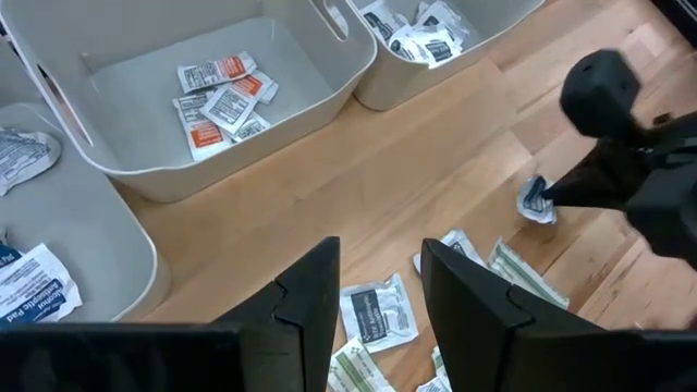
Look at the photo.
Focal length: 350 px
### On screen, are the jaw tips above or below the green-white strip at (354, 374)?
In the picture, the jaw tips are above the green-white strip at (354, 374).

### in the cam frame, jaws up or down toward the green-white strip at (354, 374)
To be aimed dead at the green-white strip at (354, 374), I should move in my camera view down.

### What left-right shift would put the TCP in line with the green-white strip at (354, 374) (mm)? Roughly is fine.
The off-center distance of the green-white strip at (354, 374) from the gripper centerline is 8 millimetres left.

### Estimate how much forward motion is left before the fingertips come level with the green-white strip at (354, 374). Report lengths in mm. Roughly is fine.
Looking down the gripper's axis, the fingertips are behind the green-white strip at (354, 374) by 96 millimetres.

